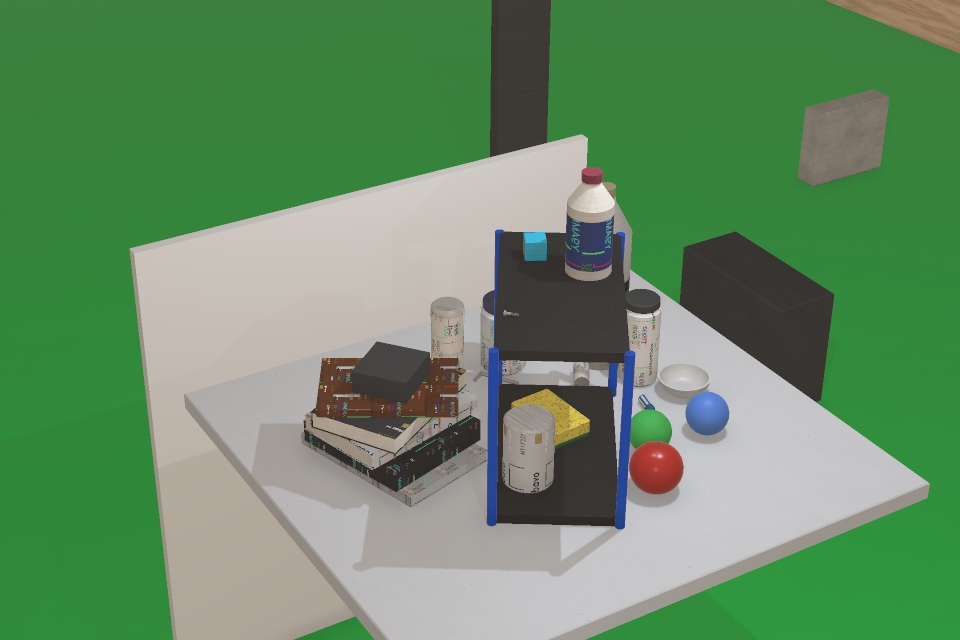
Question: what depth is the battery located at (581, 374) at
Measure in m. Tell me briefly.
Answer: Around 2.71 m.

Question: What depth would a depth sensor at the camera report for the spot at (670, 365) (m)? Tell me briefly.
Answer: Roughly 2.73 m.

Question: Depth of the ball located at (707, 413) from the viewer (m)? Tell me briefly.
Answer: About 2.56 m.

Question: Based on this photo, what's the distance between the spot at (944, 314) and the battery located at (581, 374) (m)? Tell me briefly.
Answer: approx 1.93 m

